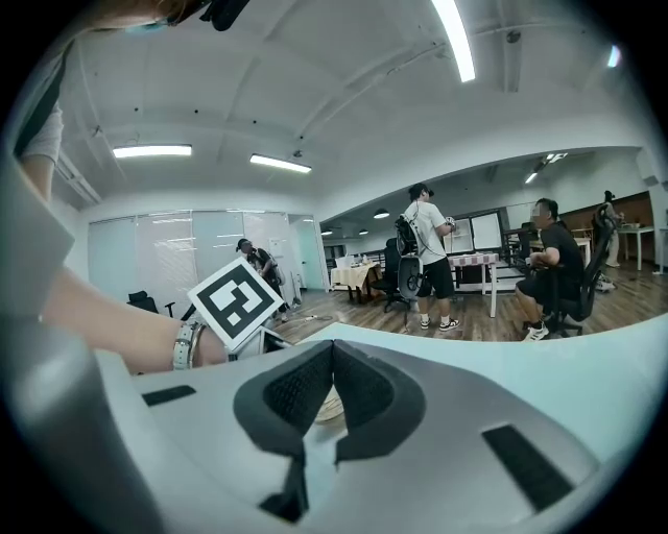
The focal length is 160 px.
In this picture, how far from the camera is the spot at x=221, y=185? 2.88 metres
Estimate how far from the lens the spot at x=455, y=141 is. 1.94 metres
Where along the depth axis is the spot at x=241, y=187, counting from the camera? 3.18 metres
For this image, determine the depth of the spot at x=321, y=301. 3.76 metres
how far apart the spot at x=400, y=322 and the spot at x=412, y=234 1.15 metres
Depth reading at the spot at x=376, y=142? 2.98 metres
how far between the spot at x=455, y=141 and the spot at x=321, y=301 4.36 metres
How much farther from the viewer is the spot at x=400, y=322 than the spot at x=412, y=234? 0.40 metres
